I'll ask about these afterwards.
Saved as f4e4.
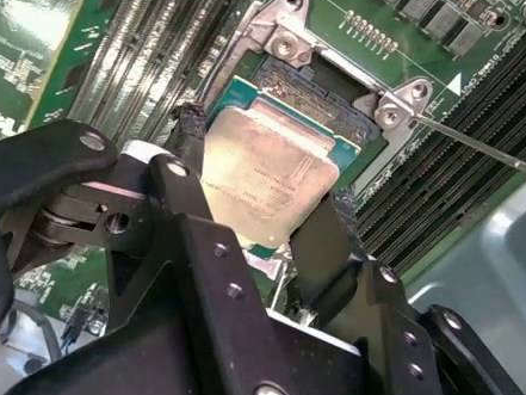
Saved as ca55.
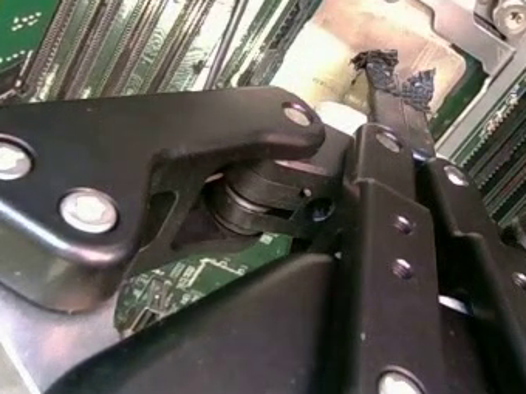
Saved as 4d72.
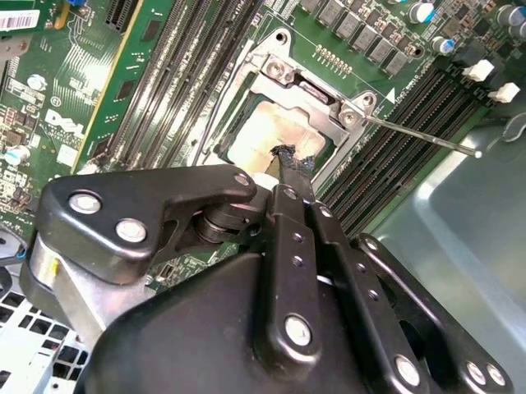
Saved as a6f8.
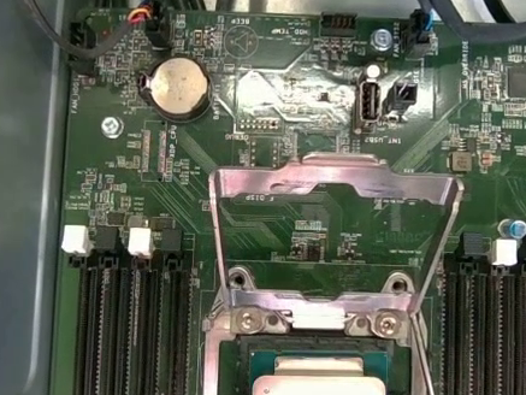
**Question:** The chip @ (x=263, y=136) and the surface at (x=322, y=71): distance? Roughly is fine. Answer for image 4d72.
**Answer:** about 4 cm

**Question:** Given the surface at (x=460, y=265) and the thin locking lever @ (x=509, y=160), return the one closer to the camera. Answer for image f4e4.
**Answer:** the thin locking lever @ (x=509, y=160)

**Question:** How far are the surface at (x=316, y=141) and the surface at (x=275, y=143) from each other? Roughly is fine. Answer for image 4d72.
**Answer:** about 2 cm

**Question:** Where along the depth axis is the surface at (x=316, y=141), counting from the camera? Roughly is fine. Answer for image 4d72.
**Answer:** about 18 cm

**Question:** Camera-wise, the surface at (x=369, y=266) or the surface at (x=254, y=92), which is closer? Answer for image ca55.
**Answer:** the surface at (x=369, y=266)

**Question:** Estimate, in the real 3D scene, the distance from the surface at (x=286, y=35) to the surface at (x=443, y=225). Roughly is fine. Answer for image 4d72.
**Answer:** about 13 cm

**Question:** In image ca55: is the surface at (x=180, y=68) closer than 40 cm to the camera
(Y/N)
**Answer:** Y

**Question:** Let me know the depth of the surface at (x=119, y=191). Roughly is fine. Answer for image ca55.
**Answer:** about 8 cm

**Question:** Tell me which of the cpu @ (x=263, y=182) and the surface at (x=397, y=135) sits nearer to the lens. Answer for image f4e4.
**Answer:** the cpu @ (x=263, y=182)

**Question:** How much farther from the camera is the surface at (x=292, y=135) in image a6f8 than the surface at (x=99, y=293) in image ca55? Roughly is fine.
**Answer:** 10 cm

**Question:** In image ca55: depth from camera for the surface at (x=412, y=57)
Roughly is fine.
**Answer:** about 16 cm

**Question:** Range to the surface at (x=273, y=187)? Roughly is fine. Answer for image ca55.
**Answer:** about 11 cm

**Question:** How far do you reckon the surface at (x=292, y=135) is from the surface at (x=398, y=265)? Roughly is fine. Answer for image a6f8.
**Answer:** about 6 cm

